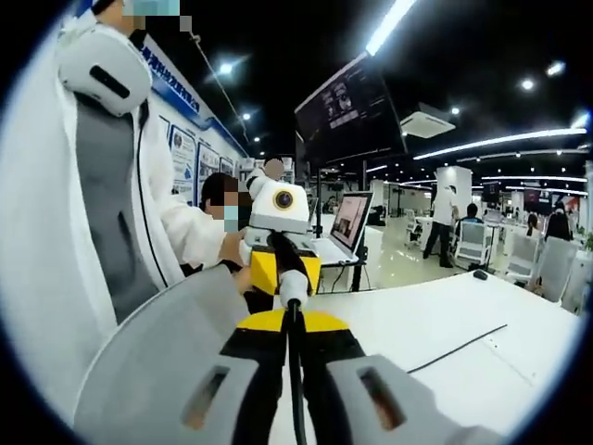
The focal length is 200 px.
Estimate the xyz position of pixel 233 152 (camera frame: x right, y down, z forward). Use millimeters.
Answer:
(-1454, -1674, 4251)

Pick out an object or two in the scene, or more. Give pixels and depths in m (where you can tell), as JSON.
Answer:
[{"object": "gland", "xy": [292, 286], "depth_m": 0.130}, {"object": "open laptop", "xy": [351, 221], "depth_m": 0.742}, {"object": "cable", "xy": [294, 371]}]

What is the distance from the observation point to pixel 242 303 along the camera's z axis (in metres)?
0.41

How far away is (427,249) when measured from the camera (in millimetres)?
3169

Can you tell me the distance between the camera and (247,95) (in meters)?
2.77

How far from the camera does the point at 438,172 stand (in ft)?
15.53

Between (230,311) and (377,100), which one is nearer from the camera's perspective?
(230,311)

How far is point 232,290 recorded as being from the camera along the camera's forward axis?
392 mm

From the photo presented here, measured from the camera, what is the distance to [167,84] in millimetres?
1321

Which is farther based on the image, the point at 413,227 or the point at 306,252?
the point at 413,227

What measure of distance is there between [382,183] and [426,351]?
540.3 cm

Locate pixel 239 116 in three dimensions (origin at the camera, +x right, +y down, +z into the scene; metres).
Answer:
(-1.142, -2.185, 3.449)

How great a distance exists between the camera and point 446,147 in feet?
11.01

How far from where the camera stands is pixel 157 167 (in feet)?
0.91

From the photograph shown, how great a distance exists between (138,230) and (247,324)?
246 mm

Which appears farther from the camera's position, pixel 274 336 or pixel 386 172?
pixel 386 172

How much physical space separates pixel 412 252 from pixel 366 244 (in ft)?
7.78

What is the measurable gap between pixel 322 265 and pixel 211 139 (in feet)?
10.48
